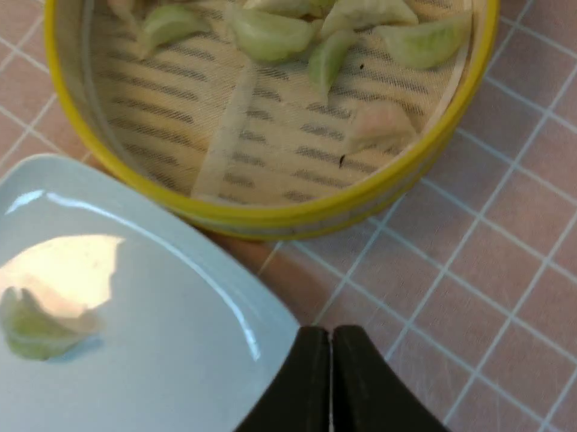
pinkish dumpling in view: Y
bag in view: N
